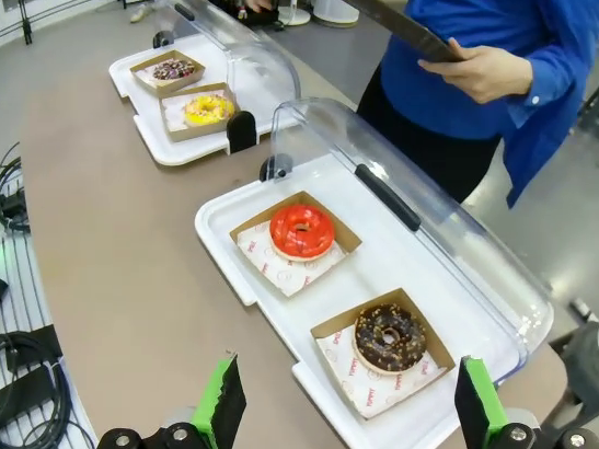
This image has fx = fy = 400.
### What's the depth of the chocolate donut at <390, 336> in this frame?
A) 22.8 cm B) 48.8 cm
B) 48.8 cm

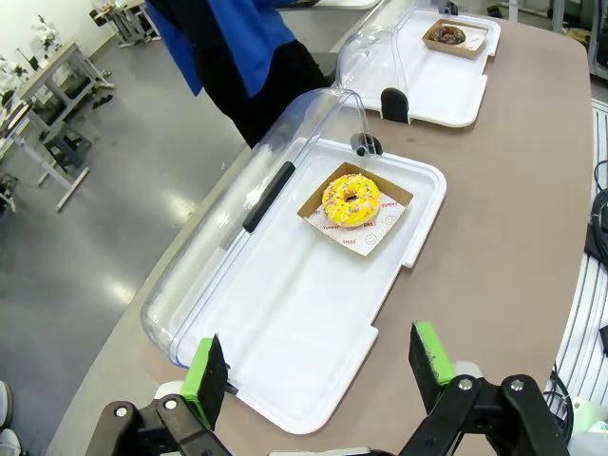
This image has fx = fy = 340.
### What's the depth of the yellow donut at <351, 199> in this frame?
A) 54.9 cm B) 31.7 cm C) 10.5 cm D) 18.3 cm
A) 54.9 cm

